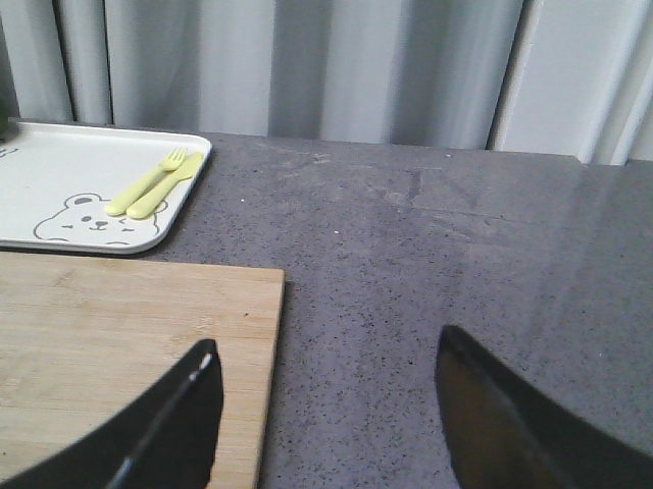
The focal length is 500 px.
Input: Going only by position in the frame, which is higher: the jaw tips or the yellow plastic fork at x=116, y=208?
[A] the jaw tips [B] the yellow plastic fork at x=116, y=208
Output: B
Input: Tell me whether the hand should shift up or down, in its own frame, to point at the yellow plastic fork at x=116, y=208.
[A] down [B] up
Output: A
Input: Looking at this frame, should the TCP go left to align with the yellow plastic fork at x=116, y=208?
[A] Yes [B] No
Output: A
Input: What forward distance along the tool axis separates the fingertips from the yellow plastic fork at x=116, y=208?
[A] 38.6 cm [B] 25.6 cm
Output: A
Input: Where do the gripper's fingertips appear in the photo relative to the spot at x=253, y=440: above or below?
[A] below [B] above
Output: B
